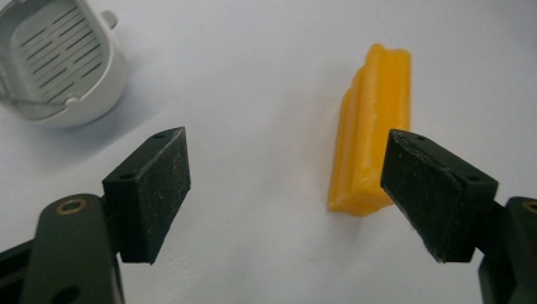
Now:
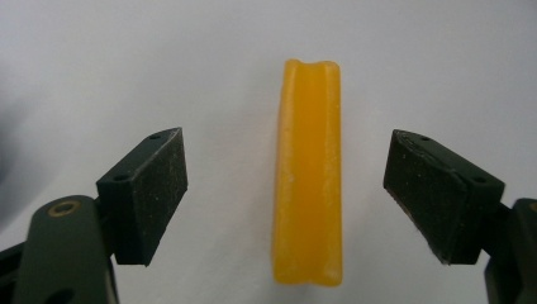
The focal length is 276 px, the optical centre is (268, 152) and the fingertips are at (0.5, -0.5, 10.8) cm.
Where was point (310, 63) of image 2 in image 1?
[390, 49]
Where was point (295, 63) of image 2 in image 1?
[379, 48]
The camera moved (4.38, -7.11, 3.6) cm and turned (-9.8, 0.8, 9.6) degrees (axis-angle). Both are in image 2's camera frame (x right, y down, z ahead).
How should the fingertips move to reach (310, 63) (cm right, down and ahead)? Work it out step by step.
Match in image 1: (390, 49)
Lens distortion: small
Without the rotation = (390, 49) rotated by (9.8, -0.8, -9.6) degrees = (372, -29)
Disparity in y = -29 - 63 = -92 px
Pixels from centre = -29 - 152 = -181 px
Depth = (focal length · move down - pixels from centre · move ahead) / disparity = (276 · (-7.11) - (-181) · 3.6) / (-92) = (-1962.36 - (-651.6)) / (-92) = -1310.76 / (-92) = 14.2 cm
Right of the camera = (x - centre x) · depth / focal length = (310 - 268) · 14.2 / 276 = 2.2 cm
Down from the camera = (y - centre y) · depth / focal length = (63 - 152) · 14.2 / 276 = -4.6 cm
Offset = (right, down, depth) - fingertips = (2.2, -4.6, 14.2) - (0.5, -0.5, 10.8) = (1.7, -4.1, 3.4) cm
If I closed now, would that point be between the fingertips? no
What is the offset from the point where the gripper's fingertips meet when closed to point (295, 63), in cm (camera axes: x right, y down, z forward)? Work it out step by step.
Match in image 1: (379, 48)
Lens distortion: small
Without the rotation = (379, 48) rotated by (9.8, -0.8, -9.6) degrees = (360, -28)
Disparity in y = -28 - 63 = -91 px
Pixels from centre = -28 - 152 = -180 px
Depth = (focal length · move down - pixels from centre · move ahead) / disparity = (276 · (-7.11) - (-180) · 3.6) / (-91) = (-1962.36 - (-648)) / (-91) = -1314.36 / (-91) = 14.4 cm
Right of the camera = (x - centre x) · depth / focal length = (295 - 268) · 14.4 / 276 = 1.4 cm
Down from the camera = (y - centre y) · depth / focal length = (63 - 152) · 14.4 / 276 = -4.6 cm
Offset = (right, down, depth) - fingertips = (1.4, -4.6, 14.4) - (0.5, -0.5, 10.8) = (0.9, -4.1, 3.6) cm
If I closed now, would that point be between the fingertips? no
